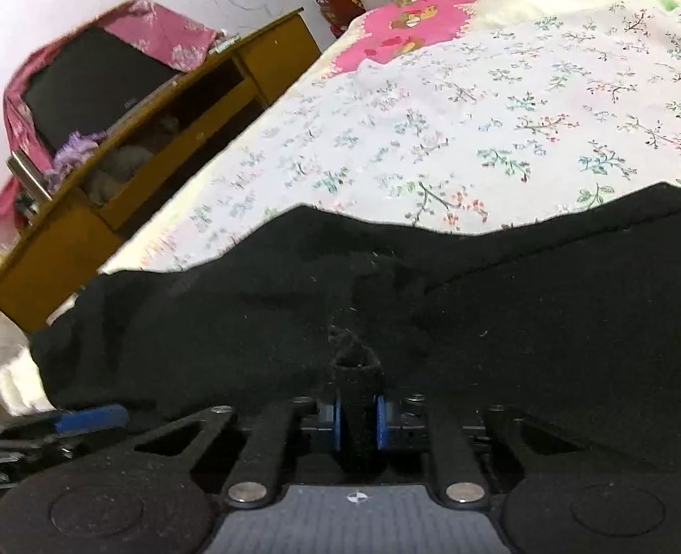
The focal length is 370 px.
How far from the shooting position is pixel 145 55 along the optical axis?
1008 mm

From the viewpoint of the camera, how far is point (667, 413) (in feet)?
0.325

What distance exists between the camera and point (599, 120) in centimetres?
24.2

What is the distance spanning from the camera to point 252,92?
1024mm

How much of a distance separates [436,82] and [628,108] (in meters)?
0.240

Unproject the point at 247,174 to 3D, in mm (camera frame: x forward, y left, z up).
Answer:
(481, 126, 138)

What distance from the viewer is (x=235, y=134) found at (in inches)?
41.04

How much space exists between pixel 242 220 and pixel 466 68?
0.337 metres

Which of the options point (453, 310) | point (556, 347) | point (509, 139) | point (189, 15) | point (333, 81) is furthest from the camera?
point (189, 15)

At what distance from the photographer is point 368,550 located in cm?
4.2

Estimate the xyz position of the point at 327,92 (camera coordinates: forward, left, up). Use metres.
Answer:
(0.582, 0.025, 0.316)

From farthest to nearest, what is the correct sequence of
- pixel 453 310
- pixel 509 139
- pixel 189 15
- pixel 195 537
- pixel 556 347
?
pixel 189 15, pixel 509 139, pixel 453 310, pixel 556 347, pixel 195 537

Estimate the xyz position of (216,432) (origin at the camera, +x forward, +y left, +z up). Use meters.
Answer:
(0.075, 0.028, -0.035)

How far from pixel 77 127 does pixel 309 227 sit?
1.151 meters

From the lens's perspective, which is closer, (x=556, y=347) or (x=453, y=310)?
(x=556, y=347)

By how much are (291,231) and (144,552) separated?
0.189 meters

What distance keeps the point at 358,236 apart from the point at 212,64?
101.4cm

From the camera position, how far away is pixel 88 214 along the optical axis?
748 mm

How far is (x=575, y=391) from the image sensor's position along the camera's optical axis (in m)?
0.114

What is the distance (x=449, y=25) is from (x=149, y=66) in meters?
1.025

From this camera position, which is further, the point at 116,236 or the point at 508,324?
the point at 116,236

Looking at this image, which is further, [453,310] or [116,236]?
[116,236]

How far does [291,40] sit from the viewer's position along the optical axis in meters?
1.071
